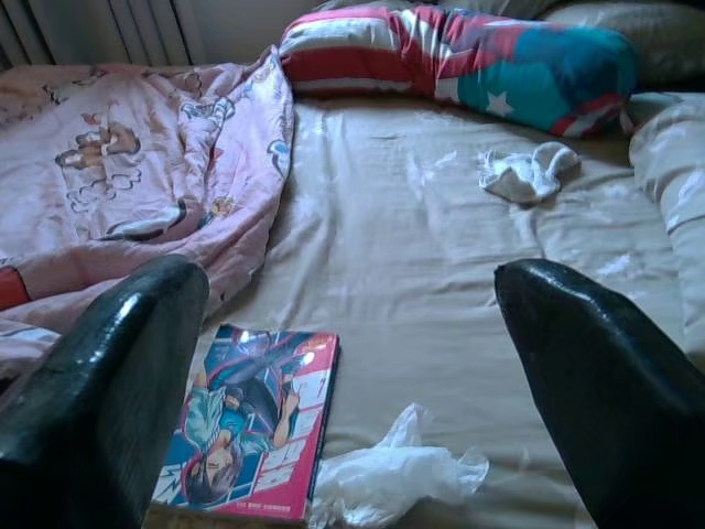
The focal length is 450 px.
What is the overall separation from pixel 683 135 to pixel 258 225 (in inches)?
28.19

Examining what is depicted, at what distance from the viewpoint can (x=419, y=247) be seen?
0.686 m

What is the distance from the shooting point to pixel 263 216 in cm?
68.4

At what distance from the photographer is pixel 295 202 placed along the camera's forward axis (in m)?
0.777

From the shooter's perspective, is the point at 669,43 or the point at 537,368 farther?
the point at 669,43

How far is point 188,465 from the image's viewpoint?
415 mm

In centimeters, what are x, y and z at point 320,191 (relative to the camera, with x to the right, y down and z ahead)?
(-6.2, -12.7, 81.2)

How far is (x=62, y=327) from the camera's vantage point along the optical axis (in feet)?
1.677

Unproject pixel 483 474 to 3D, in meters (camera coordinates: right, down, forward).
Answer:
(0.111, 0.184, 0.381)

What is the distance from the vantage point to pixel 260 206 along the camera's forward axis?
2.262 ft

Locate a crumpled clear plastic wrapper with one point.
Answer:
(391,477)

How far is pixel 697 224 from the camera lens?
585 mm

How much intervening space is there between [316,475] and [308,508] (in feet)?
0.099

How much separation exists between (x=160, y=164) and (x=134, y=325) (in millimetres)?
914

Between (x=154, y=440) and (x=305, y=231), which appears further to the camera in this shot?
(x=305, y=231)

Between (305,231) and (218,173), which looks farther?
(218,173)

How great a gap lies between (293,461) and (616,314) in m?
0.403

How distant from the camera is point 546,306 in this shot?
0.083 metres
